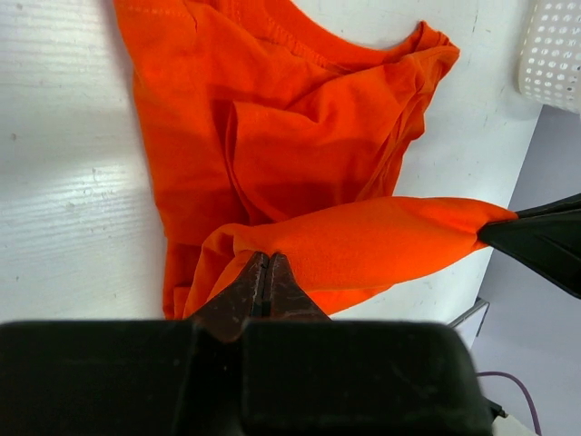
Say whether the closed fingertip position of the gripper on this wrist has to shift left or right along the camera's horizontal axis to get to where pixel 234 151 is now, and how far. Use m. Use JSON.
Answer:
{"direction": "left", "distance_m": 0.024}

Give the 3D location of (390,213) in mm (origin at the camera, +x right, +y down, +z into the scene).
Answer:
(63, -4, 208)

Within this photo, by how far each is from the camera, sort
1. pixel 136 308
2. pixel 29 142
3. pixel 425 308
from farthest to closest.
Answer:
pixel 425 308 > pixel 136 308 > pixel 29 142

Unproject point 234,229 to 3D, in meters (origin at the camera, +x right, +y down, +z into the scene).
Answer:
(-0.023, 0.004, 0.171)

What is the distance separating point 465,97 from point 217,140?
1.036 feet

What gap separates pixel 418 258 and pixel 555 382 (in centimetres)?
72.0

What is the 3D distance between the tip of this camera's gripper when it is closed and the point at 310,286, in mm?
31

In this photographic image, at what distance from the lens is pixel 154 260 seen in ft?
0.748

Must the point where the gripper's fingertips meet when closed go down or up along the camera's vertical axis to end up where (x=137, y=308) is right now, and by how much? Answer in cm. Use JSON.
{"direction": "down", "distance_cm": 4.0}

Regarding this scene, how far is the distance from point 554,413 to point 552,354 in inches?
5.11

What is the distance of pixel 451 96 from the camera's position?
0.374 m

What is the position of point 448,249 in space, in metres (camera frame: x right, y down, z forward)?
(0.110, 0.019, 0.237)

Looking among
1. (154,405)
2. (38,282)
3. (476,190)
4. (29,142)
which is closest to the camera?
(154,405)

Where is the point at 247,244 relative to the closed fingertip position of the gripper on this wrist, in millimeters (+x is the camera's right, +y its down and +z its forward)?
(-11, -6, 9)

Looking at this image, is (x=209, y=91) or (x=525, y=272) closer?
(x=209, y=91)

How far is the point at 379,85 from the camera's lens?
0.863 ft

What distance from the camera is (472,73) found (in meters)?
0.383

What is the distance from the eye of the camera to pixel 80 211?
189 mm

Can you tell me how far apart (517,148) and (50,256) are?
622 mm

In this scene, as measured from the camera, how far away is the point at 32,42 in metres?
0.152

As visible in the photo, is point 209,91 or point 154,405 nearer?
point 154,405

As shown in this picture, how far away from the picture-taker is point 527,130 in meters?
0.549

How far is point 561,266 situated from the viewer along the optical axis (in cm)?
25.0

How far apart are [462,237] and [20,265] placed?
10.69 inches

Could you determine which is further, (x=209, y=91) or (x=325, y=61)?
(x=325, y=61)

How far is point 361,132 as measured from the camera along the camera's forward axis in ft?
0.903

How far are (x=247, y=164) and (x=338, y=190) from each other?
0.093m
